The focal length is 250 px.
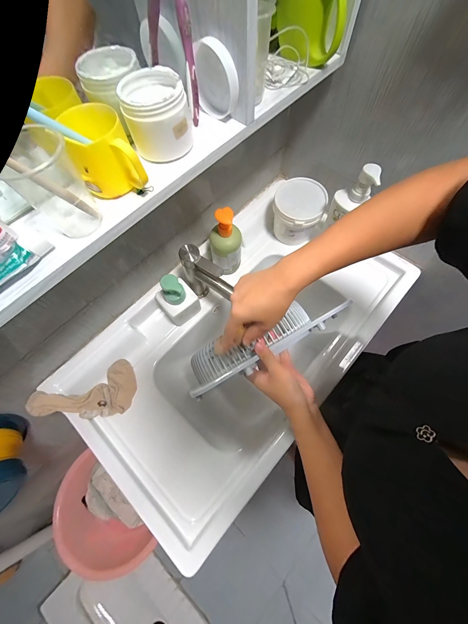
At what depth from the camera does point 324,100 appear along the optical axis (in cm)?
50.6

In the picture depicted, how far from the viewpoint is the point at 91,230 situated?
0.972 feet

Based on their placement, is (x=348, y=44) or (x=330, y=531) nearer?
(x=330, y=531)

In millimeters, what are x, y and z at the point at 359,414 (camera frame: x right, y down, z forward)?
(200, 164, 400)

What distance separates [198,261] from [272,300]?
253mm

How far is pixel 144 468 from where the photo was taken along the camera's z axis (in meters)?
0.505

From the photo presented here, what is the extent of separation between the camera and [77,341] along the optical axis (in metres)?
0.533

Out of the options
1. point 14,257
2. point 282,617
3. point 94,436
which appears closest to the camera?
point 14,257

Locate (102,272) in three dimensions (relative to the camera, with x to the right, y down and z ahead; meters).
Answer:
(-0.295, -0.089, 0.563)

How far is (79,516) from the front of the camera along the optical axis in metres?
0.825

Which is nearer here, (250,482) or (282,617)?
(250,482)

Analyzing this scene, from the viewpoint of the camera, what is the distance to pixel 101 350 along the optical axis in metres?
0.569

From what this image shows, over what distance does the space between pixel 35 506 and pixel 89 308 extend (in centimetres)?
122.2

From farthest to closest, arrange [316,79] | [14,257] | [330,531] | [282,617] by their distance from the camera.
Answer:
[282,617], [316,79], [330,531], [14,257]

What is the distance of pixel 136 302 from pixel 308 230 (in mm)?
464

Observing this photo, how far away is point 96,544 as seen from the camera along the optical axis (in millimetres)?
790

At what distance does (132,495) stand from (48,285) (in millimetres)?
415

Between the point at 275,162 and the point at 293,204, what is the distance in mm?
170

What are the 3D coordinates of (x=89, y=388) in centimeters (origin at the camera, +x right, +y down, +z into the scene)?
(-31.9, 16.8, 55.4)

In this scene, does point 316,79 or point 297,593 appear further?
point 297,593

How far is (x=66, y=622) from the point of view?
981 millimetres

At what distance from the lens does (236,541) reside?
3.450 feet

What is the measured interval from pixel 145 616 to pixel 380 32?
1.948m
